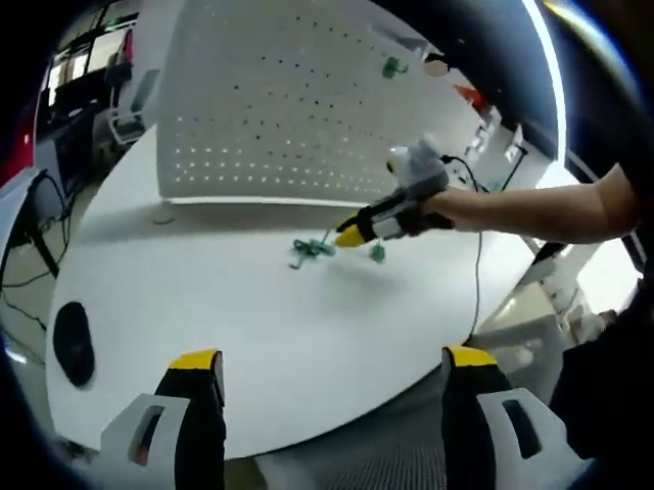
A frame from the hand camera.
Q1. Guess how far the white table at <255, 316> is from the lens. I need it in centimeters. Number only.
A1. 23.5

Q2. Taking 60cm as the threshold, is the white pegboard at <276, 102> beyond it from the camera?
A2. no

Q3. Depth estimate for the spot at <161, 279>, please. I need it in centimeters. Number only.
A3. 21.3

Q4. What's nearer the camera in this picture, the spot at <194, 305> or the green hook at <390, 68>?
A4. spot at <194, 305>

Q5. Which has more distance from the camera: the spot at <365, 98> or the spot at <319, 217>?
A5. spot at <319, 217>

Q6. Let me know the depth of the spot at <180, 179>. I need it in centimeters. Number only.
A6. 28.0

